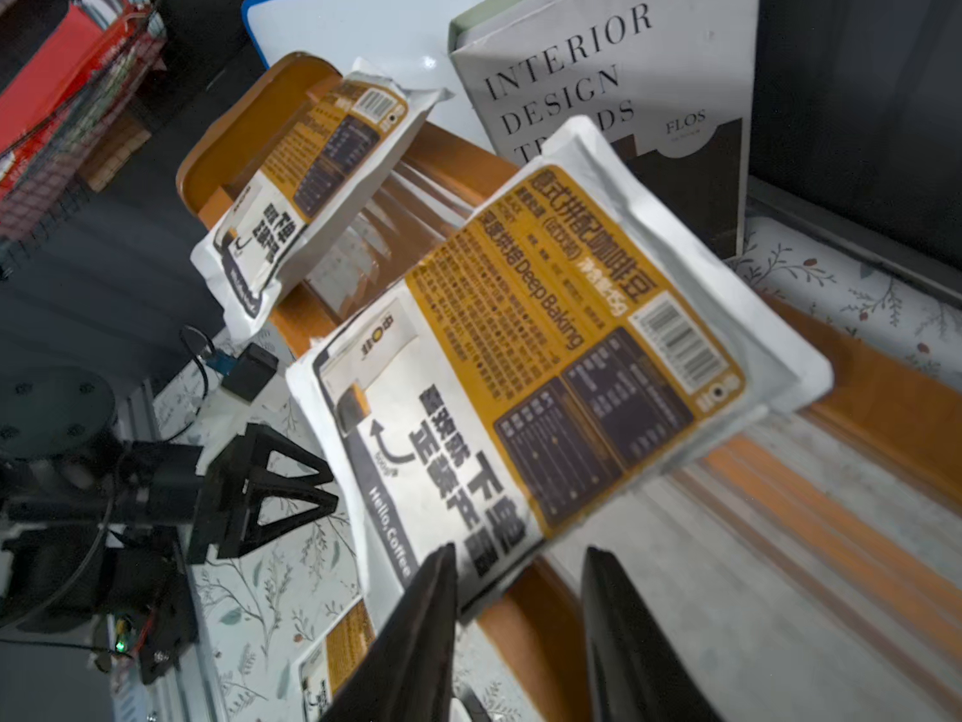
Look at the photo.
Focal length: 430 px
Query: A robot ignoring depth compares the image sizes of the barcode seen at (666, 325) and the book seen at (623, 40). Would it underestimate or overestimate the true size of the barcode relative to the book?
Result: overestimate
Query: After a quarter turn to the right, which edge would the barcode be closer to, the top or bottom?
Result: bottom
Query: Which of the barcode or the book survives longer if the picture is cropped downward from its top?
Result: the barcode
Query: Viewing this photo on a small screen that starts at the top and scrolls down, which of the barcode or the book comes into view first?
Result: the book
